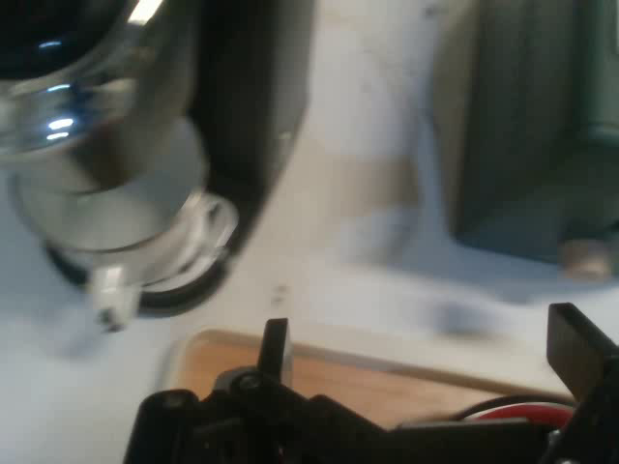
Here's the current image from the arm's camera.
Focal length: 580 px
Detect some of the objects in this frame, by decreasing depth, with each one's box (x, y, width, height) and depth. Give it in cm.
1. wooden cutting board: [165, 331, 337, 97], 34.0 cm
2. silver black coffee maker: [0, 0, 313, 330], 31.4 cm

